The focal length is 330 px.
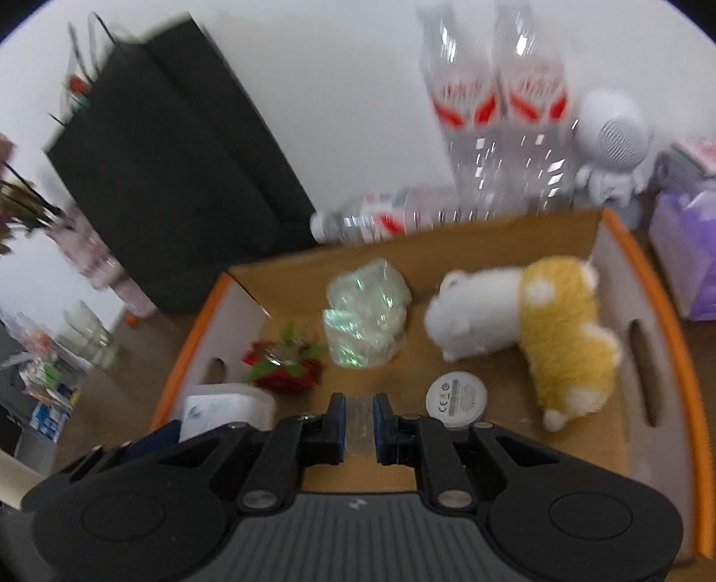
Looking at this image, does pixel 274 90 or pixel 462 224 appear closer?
pixel 462 224

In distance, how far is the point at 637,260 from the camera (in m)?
0.145

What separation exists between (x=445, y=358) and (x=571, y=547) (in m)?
0.198

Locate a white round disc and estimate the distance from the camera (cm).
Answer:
(456,396), 20.7 cm

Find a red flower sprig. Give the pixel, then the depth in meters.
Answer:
[286,362], 0.251 meters

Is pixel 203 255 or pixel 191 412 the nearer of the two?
pixel 191 412

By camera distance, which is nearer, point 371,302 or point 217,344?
point 371,302

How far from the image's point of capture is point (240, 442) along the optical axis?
77 mm

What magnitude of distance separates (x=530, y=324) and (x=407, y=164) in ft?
0.785

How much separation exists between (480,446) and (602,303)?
0.193 metres

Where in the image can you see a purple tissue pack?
(684, 251)

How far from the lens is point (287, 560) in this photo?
0.132 feet

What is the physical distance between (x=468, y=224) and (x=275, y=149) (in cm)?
24.3

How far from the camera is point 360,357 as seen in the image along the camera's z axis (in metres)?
0.235

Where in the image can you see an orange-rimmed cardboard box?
(684, 358)

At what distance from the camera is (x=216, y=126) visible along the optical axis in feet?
0.825

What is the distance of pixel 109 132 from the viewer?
217mm

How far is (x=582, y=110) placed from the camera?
0.648 feet

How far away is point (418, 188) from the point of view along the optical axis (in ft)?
0.935

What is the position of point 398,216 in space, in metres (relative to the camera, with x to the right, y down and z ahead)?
(0.034, -0.092, 0.280)

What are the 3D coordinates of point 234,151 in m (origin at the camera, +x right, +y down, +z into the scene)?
(-0.122, -0.166, 0.278)
